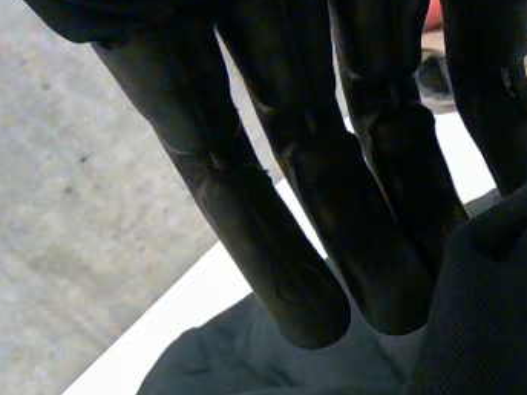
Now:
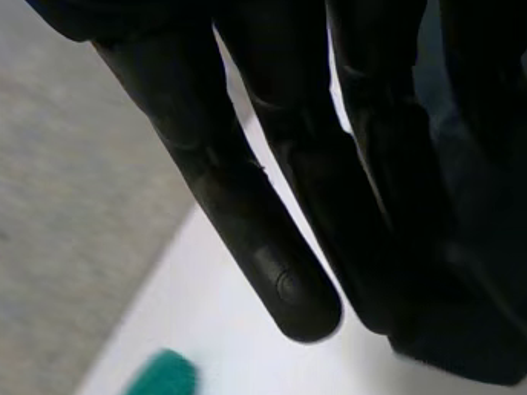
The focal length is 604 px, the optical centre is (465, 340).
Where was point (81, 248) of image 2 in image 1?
out of view
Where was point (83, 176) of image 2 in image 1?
out of view
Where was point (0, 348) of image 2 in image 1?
out of view
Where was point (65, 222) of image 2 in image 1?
out of view
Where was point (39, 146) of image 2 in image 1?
out of view
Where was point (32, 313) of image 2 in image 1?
out of view
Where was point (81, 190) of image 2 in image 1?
out of view
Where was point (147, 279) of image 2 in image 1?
out of view
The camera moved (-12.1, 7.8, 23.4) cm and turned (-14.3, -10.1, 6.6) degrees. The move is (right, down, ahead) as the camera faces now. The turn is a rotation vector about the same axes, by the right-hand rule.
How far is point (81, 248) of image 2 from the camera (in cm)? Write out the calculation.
Same point in image 1: out of view, so can't triangulate
Depth ≈ 47.2 cm
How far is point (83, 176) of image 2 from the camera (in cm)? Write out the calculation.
Same point in image 1: out of view, so can't triangulate
Depth ≈ 46.4 cm
